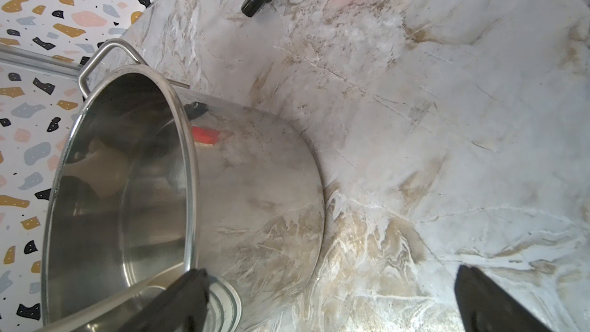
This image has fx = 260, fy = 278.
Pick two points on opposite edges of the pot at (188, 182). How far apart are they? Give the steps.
Physical size ~ 28.8 cm
Opposite edges: (56, 176), (321, 239)
Size in the image = sqrt((321 - 56)**2 + (239 - 176)**2) = 272 px
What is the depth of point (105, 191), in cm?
30.5
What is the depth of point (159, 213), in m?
0.33
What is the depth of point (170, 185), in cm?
33.9
